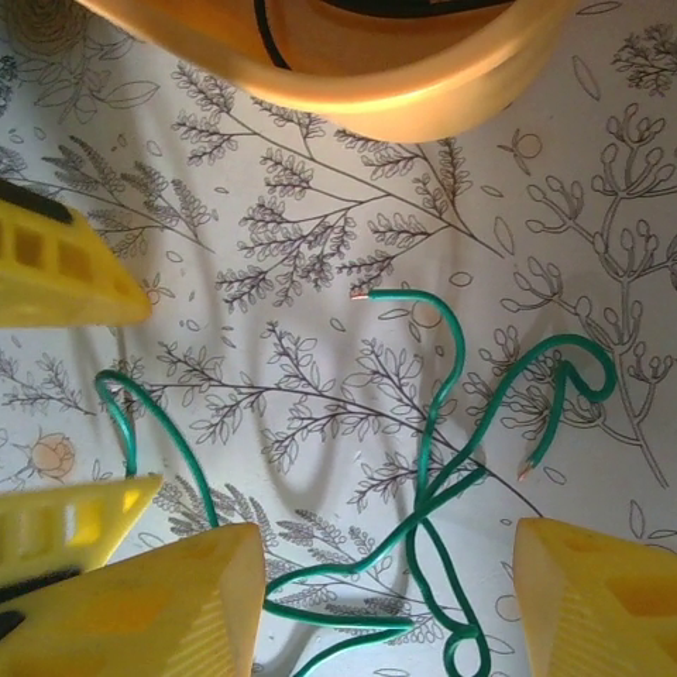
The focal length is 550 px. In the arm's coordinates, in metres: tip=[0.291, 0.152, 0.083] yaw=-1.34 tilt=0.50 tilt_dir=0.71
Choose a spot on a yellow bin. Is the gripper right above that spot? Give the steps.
Yellow bin: at (411, 81)
Where the gripper would land: (445, 459)
Gap right in the image ≈ 0.004 m
Gap up in the image ≈ 0.080 m
Image right, in the arm's axes = (cos(yaw), sin(yaw)) = (cos(-1.34), sin(-1.34)) = (0.229, -0.973)
Image up, in the arm's axes = (-sin(yaw), cos(yaw)) = (0.973, 0.229)
Move = gap right × image right + gap up × image up = 0.004 × (0.229, -0.973) + 0.080 × (0.973, 0.229) = (0.079, 0.014) m
Goal = tip + move = (0.291, 0.152) + (0.079, 0.014) = (0.370, 0.166) m
Distance to move = √(0.079² + 0.014²) = 0.080 m
Lined up (within 0.02 m)? 0.080 ≥ 0.02, so no
